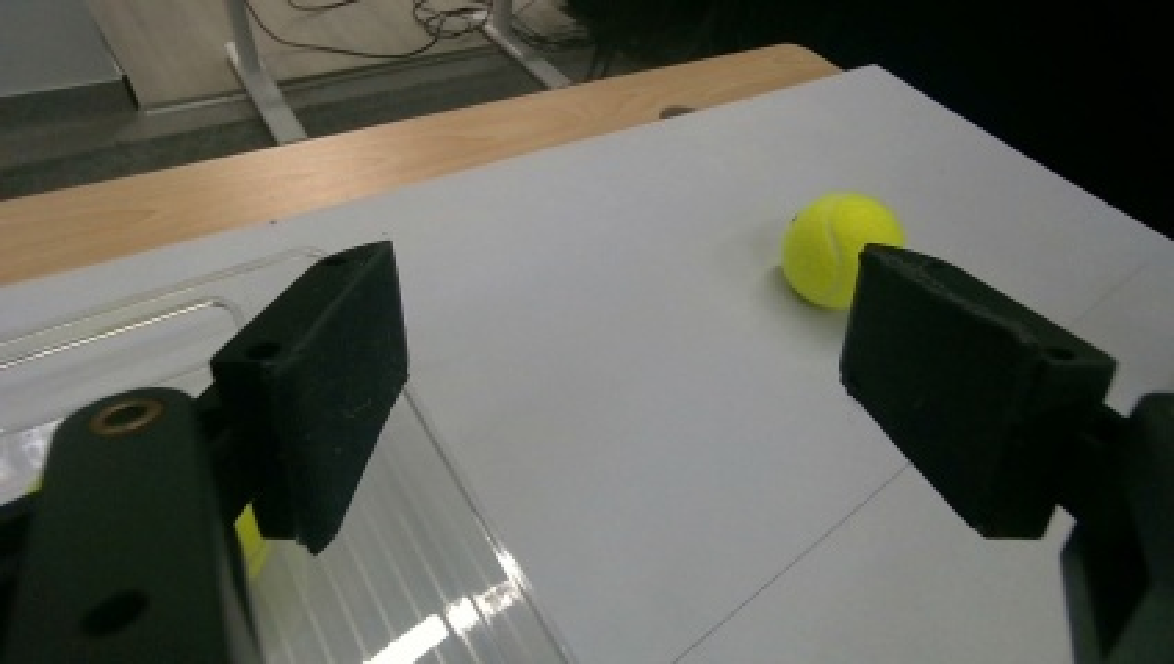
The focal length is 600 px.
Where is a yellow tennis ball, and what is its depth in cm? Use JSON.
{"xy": [837, 247], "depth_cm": 32.3}
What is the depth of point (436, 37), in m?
1.969
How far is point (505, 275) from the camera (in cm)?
33.7
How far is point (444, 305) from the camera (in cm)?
31.4
